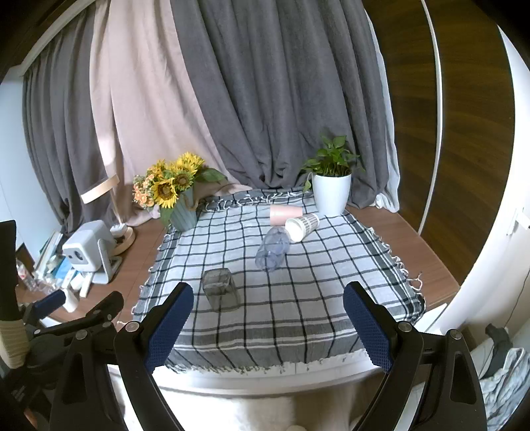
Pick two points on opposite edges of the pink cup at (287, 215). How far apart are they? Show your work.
Real size ≈ 10.1 cm
Edge pixels: (270, 215), (301, 215)
Size in the image = 301 - 270 = 31 px
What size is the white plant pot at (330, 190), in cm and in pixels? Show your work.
Real size ≈ 12.3 cm
Edge pixels: (313, 195), (349, 195)
Size in the image = 349 - 313 = 36 px
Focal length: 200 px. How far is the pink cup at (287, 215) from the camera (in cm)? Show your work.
Distance from the camera = focal length × real size / size in the image = 200 × 10.1 / 31 = 65.2 cm
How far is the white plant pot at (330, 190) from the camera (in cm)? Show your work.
Distance from the camera = focal length × real size / size in the image = 200 × 12.3 / 36 = 68.3 cm
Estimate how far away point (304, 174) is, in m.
0.816
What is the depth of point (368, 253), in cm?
51.6
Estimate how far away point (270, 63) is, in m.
0.520
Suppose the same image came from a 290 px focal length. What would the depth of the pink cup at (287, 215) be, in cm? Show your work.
Distance from the camera = focal length × real size / size in the image = 290 × 10.1 / 31 = 94.5 cm
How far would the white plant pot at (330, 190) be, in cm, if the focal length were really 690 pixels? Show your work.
Distance from the camera = focal length × real size / size in the image = 690 × 12.3 / 36 = 235.8 cm
